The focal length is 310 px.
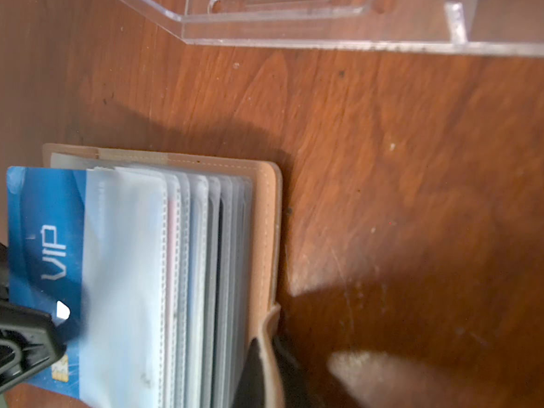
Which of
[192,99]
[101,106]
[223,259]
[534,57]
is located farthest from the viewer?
[101,106]

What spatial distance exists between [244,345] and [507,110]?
8.9cm

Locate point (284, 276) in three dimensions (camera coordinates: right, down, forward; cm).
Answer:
(0.4, 2.0, 9.6)

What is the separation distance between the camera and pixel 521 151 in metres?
0.06

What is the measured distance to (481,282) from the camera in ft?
0.22

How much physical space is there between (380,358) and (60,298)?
4.38 inches

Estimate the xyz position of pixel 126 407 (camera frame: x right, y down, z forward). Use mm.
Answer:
(-48, 63, 110)

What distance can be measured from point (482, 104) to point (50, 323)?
14.8 centimetres

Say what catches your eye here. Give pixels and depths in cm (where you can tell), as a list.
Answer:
- tan card holder [268, 216]: 9.3 cm
- clear acrylic rack [325, 15]
- blue credit cards [43, 212]: 11.3 cm

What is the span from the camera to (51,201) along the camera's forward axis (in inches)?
4.38

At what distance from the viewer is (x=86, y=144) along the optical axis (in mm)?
175

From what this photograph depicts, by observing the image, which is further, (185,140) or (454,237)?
(185,140)

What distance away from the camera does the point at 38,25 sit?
21.2 cm

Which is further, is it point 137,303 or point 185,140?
point 185,140

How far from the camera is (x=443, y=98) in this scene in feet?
0.22

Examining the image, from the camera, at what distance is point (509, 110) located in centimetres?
6.0

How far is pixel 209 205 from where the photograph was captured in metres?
0.09
